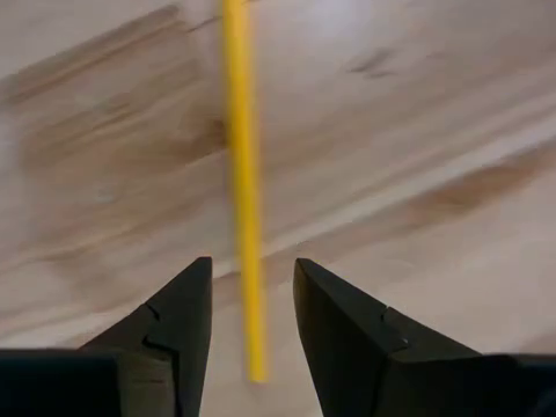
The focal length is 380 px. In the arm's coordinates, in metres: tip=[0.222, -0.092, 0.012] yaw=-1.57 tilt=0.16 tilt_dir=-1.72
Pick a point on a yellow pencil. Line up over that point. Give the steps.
Yellow pencil: pixel (243, 174)
Where the gripper would land: (242, 238)
Error right in the picture ~ 0.000 m
Error up in the picture ~ 0.024 m
Picture right, in the arm's axes = (cos(yaw), sin(yaw)) = (cos(-1.57), sin(-1.57)) = (0.001, -1.000)
Picture up, in the arm's axes = (-sin(yaw), cos(yaw)) = (1.000, 0.001)
Move = error right * picture right + error up * picture up = 0.000 * (0.001, -1.000) + 0.024 * (1.000, 0.001) = (0.024, 0.000) m
New position = tip + move = (0.222, -0.092) + (0.024, 0.000) = (0.246, -0.092) m
Distance to move = sqrt(0.024**2 + 0.000**2) = 0.024 m
Already lined up (within 0.02 m)? 0.024 >= 0.02, so no
